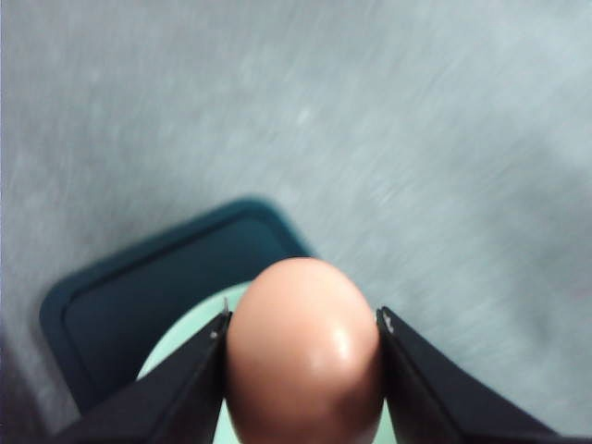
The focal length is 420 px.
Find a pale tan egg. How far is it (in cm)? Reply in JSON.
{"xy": [305, 375], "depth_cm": 9.7}
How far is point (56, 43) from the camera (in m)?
0.362
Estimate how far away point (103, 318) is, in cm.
24.8
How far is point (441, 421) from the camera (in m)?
0.077
